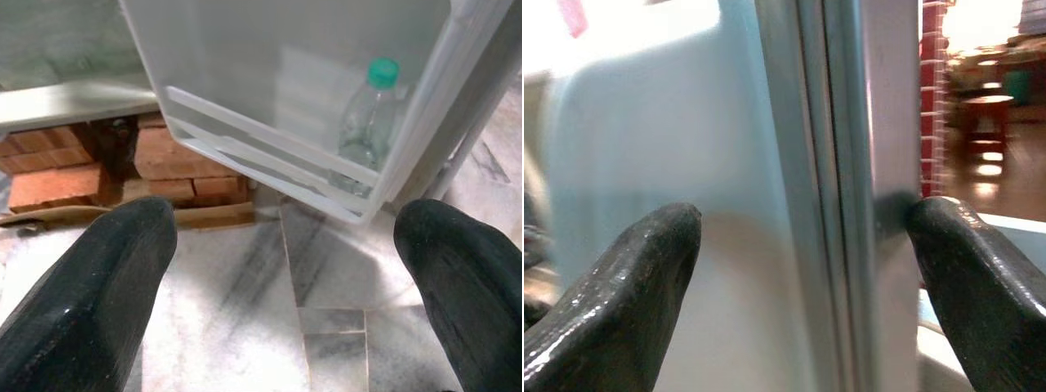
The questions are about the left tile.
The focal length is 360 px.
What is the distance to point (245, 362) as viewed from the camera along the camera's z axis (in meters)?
0.698

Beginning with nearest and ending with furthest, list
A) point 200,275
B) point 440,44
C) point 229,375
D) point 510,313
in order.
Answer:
point 510,313 < point 440,44 < point 229,375 < point 200,275

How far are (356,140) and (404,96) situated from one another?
9.2 centimetres

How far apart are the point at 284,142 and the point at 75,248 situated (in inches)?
17.17

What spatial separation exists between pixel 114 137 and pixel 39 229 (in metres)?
0.295

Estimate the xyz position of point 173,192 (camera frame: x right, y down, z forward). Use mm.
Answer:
(-193, -9, 791)

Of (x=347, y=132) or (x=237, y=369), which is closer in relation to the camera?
(x=347, y=132)

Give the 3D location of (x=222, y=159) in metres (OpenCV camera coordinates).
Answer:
(-0.062, -0.057, 0.575)

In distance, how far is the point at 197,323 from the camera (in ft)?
2.428

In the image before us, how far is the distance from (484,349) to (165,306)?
76.2cm

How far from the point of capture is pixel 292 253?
80.8 centimetres

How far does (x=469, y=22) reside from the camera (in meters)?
0.247

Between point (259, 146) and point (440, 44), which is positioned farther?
point (259, 146)

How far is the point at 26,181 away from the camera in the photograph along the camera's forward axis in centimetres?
85.9

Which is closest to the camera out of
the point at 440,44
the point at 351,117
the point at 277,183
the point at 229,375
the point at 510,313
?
the point at 510,313

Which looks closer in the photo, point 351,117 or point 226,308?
point 351,117

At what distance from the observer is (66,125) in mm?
770

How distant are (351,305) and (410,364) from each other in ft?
0.499

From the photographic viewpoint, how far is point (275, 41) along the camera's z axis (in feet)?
1.461

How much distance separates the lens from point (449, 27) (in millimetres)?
257

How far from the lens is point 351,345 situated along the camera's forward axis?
27.86 inches

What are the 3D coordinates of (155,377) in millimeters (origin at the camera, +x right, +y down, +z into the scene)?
(-204, 348, 692)

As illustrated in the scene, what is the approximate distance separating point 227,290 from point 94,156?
45.7cm
